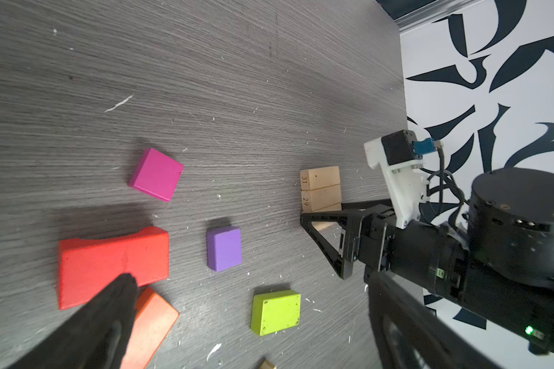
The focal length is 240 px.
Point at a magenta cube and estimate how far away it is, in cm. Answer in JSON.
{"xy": [158, 172], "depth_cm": 18.3}
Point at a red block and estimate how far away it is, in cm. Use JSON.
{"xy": [93, 260], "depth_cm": 14.0}
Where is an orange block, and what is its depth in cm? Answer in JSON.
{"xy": [155, 317], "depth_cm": 17.1}
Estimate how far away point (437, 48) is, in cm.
64.5
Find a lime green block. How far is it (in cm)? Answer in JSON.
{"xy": [275, 307], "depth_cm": 24.7}
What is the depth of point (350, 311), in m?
0.365
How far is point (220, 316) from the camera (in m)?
0.222
